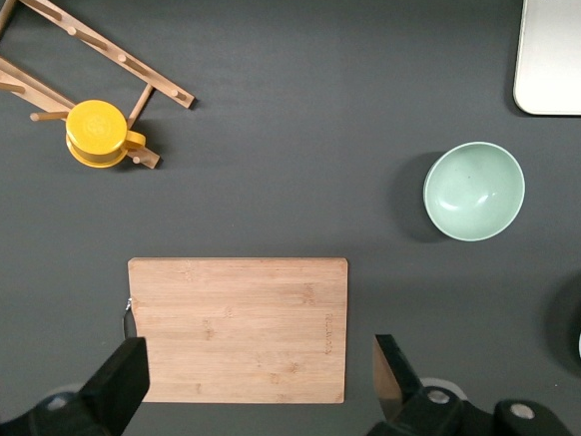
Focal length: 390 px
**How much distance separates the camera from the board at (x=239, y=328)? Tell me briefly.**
23.3 inches or so.

